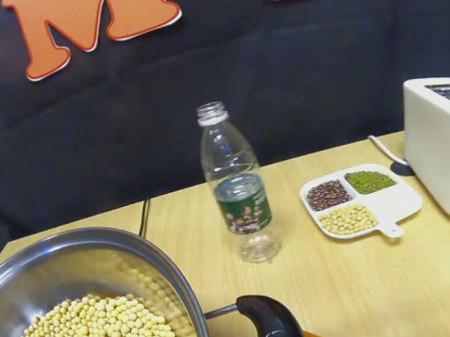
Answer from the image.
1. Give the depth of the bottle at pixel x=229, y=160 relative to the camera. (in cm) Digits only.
31.0
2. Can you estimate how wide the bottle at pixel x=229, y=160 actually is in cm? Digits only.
5.5
